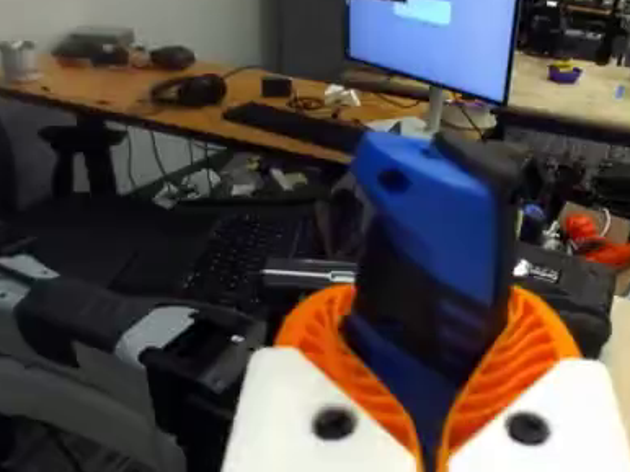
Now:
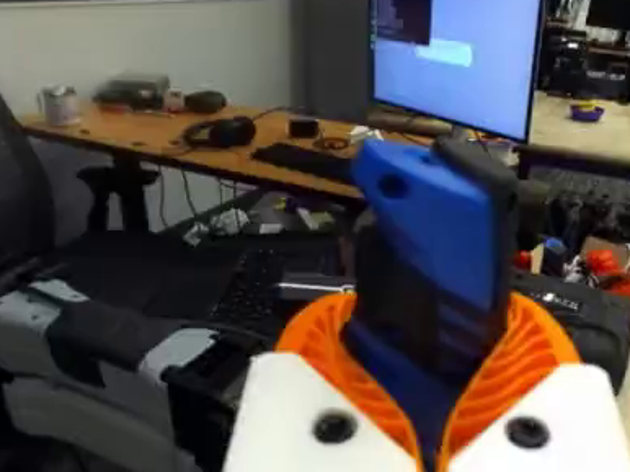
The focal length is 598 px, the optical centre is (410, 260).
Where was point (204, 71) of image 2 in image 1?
[170, 24]
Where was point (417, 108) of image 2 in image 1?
[394, 67]
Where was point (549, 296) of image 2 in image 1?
[528, 264]
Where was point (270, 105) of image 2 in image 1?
[239, 61]
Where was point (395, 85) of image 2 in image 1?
[371, 43]
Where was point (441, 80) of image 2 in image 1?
[419, 39]
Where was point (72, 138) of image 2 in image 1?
[32, 95]
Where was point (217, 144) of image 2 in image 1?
[187, 103]
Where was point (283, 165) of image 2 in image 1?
[256, 126]
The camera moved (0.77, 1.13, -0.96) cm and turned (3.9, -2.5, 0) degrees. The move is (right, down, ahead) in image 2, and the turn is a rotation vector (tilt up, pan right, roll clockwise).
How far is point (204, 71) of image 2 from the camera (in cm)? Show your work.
Same point in image 1: (170, 24)
Lens distortion: small
Corrected for the turn = (170, 24) rotated by (-3.9, 2.5, 0) degrees = (205, 73)
Parallax in y = 73 - 71 = 2 px, too small to triangulate
Depth by eye ≈ 283.4 cm
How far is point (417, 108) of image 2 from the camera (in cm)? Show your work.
Same point in image 1: (394, 67)
Lens distortion: small
Corrected for the turn = (394, 67) rotated by (-3.9, 2.5, 0) degrees = (420, 111)
Parallax in x = 420 - 417 = 3 px, too small to triangulate
Depth by eye ≈ 171.7 cm
